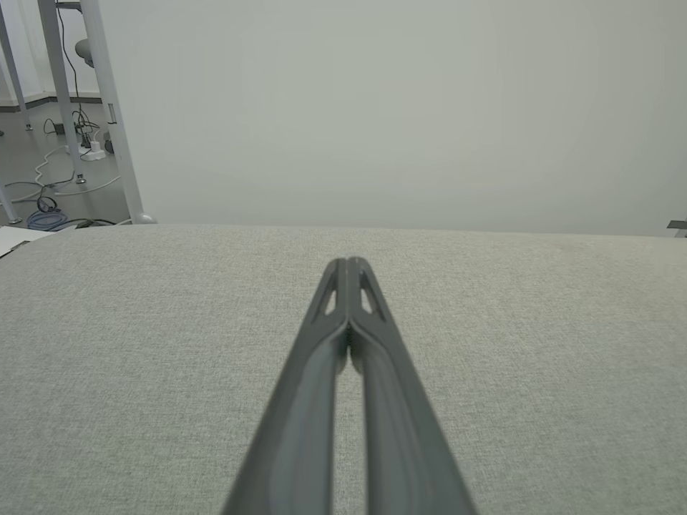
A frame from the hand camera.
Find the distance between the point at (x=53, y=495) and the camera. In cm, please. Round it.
18
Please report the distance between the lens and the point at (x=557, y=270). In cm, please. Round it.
40
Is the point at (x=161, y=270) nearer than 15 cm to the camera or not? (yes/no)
No.
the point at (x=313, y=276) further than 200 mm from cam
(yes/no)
Yes.
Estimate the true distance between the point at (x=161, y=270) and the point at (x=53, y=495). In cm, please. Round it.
21
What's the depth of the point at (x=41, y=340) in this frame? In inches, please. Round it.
10
